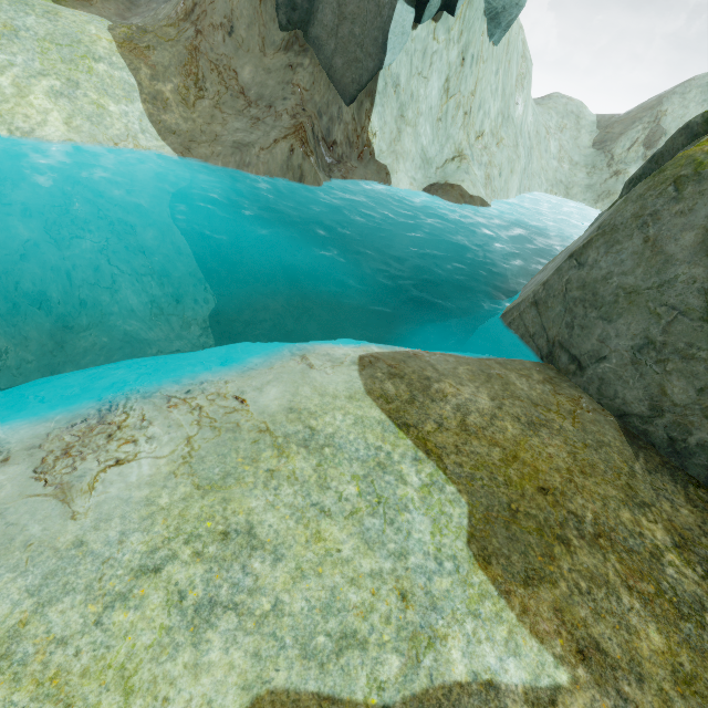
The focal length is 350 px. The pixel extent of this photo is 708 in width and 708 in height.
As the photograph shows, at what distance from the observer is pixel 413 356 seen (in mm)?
7625

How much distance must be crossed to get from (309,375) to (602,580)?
5172mm

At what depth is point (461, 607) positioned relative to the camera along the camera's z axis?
4016 mm

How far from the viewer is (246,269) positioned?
51.3 ft

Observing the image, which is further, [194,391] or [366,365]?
[366,365]

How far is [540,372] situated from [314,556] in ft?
22.1

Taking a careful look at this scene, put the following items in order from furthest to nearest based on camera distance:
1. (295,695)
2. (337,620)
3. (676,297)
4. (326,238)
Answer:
1. (326,238)
2. (676,297)
3. (337,620)
4. (295,695)

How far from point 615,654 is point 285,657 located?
3743 mm

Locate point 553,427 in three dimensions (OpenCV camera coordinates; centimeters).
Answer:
(385, 142, 682)

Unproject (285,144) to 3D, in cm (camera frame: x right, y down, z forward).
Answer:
(-290, -895, 1511)

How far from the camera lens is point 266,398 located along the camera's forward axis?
5.76 meters

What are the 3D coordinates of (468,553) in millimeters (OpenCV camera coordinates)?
(1459, 2545, 4512)

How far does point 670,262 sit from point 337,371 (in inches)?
264

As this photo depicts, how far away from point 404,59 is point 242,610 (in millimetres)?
23498

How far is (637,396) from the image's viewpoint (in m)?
7.21

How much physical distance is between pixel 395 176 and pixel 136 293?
14.3 meters

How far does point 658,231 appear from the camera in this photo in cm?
690

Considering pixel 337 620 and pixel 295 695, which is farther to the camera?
pixel 337 620

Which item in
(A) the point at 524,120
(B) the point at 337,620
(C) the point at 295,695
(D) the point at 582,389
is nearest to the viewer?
(C) the point at 295,695

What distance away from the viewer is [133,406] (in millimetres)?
5215

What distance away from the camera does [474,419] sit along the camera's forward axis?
21.1 feet

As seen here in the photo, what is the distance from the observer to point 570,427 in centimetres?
695
